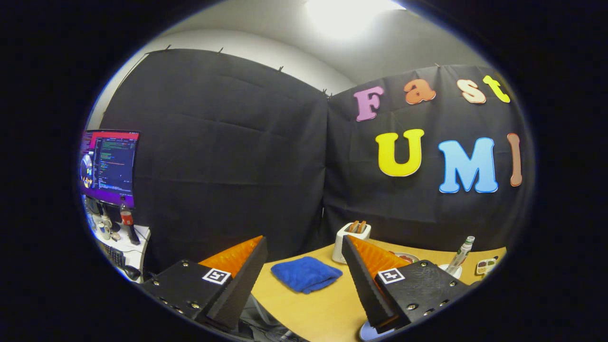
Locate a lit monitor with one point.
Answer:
(110, 166)

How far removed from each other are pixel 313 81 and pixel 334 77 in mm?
553

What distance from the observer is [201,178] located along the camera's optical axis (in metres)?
0.646

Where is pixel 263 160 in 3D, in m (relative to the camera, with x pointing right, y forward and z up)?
(-0.260, 0.888, 0.114)

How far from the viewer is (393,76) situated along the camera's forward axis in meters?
0.794

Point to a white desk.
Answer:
[128, 247]

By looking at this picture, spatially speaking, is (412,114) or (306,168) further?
(306,168)

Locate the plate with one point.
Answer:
[406, 257]

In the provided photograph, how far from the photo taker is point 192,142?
0.594 metres

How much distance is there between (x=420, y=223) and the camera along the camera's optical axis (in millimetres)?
660

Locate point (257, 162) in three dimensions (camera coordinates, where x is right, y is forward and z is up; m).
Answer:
(-0.289, 0.860, 0.099)

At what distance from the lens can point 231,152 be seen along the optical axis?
750 millimetres

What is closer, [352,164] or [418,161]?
[418,161]

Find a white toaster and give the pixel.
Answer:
(339, 246)

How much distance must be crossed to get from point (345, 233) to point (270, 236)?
22.24 inches

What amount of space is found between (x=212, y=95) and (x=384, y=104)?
109.7cm

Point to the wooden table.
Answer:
(323, 308)

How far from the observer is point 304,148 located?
1101 mm

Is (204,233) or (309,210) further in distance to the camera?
(309,210)

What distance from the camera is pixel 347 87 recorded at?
6.410 ft

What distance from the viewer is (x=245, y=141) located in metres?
0.799

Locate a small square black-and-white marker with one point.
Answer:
(216, 276)

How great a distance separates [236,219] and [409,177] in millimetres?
1019
